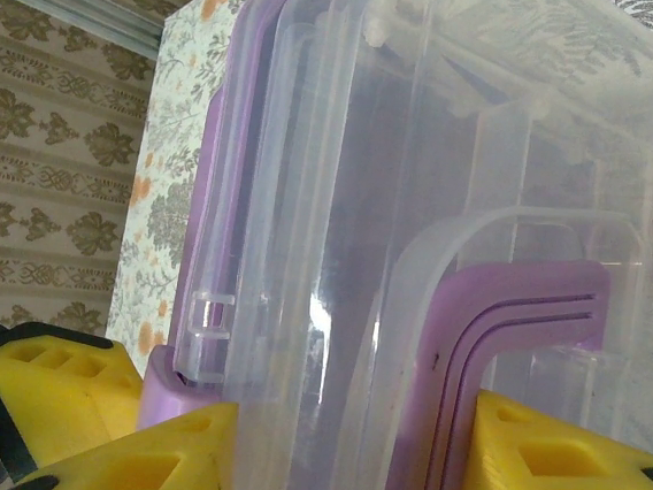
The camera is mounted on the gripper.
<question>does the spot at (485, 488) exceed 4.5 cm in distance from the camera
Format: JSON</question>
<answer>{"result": true}</answer>
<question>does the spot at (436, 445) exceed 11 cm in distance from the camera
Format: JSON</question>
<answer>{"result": false}</answer>
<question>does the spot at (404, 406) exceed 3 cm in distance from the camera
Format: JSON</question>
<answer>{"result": true}</answer>
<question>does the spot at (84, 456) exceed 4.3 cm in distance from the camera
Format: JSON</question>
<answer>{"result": true}</answer>
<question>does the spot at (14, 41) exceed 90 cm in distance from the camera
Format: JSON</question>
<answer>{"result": false}</answer>
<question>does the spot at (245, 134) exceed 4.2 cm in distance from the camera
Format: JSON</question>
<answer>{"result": true}</answer>
